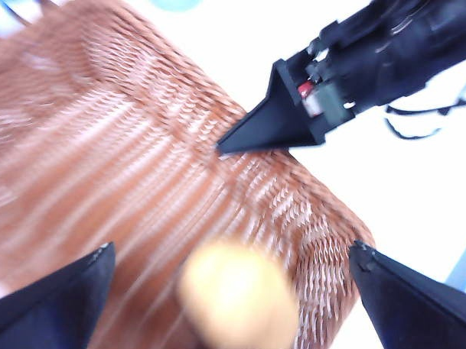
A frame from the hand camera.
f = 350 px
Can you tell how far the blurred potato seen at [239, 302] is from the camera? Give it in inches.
4.2in.
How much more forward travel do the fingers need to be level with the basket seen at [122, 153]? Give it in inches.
7.2in.
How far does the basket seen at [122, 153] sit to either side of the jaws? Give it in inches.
Left 3.9in.
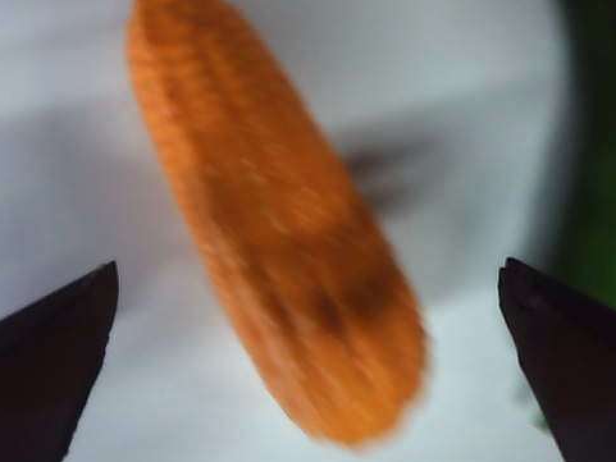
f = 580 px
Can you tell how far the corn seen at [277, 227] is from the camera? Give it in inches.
5.1in.
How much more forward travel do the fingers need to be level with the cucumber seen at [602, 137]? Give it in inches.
2.6in.
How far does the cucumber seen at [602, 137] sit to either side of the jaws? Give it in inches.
Right 3.7in.
